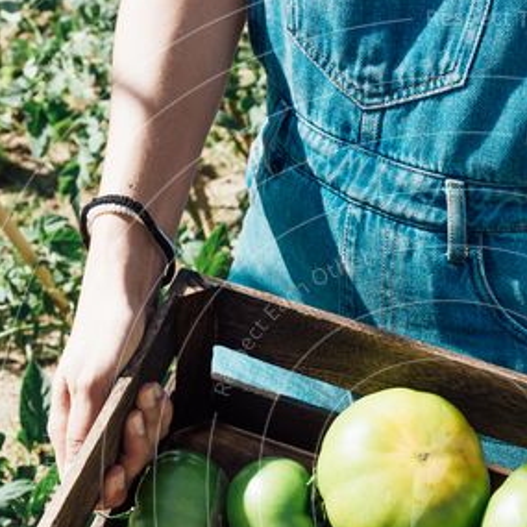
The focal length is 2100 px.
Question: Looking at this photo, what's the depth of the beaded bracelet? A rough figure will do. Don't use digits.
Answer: Four feet

